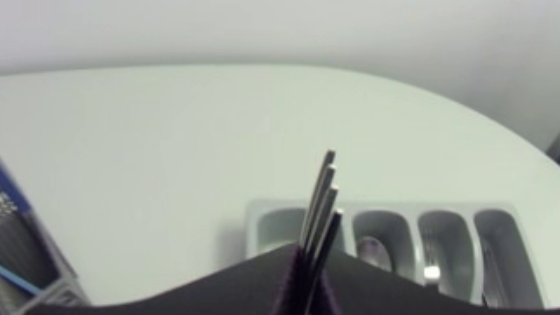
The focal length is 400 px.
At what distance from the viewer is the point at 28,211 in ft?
0.80

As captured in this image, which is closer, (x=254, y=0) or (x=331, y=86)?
(x=254, y=0)

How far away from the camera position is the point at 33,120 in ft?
1.50

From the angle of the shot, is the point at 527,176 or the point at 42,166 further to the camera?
the point at 527,176

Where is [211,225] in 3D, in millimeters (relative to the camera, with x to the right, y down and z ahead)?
(-70, 69, 394)

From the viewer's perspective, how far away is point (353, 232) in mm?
363

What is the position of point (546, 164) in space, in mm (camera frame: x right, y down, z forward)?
(411, 13, 513)

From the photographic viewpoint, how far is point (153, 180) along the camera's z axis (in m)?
0.42

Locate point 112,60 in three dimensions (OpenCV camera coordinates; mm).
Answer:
(-259, -147, 557)

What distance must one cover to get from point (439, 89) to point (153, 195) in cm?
54.4

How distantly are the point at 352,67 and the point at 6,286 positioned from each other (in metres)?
0.57

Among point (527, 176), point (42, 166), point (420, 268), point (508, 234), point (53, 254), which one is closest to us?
point (53, 254)

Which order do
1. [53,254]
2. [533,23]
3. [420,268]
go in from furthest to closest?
[533,23] > [420,268] > [53,254]

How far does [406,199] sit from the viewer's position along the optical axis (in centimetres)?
44.3

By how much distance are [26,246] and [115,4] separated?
1.191 feet

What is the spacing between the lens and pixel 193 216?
400 mm

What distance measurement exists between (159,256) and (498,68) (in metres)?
0.67

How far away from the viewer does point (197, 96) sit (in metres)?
0.52

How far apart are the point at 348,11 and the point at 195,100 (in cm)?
25.7

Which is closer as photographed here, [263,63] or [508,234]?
[508,234]

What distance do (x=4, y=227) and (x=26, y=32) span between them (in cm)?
38.8

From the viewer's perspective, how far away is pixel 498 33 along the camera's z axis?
1.982 feet

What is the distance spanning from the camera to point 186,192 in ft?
1.37
